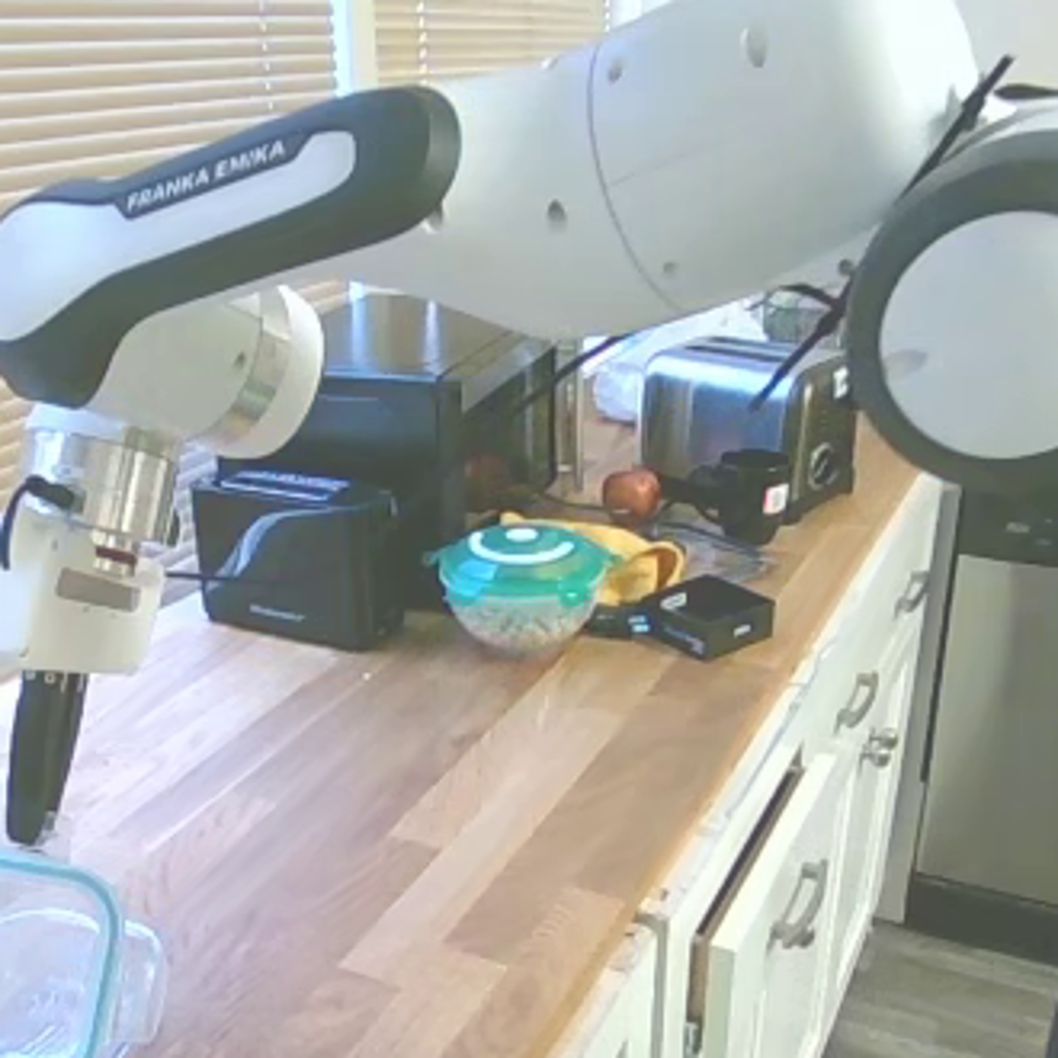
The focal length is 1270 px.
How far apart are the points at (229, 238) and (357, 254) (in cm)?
5.3
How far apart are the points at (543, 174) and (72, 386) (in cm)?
22.8
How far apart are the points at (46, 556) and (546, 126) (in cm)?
31.1
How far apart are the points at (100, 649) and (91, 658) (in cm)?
1.2
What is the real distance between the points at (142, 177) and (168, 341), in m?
0.071
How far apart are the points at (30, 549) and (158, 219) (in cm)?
17.9
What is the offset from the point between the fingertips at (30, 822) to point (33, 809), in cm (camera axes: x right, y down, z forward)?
0.5, -0.8, -1.0
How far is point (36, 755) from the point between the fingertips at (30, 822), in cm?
4.3
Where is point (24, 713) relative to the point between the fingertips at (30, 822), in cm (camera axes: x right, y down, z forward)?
0.2, -6.2, -2.0
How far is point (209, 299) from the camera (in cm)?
52.2
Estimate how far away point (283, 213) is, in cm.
48.6
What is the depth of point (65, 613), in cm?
66.2
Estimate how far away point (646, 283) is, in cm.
47.3
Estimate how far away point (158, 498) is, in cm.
69.7
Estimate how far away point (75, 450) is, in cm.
66.8
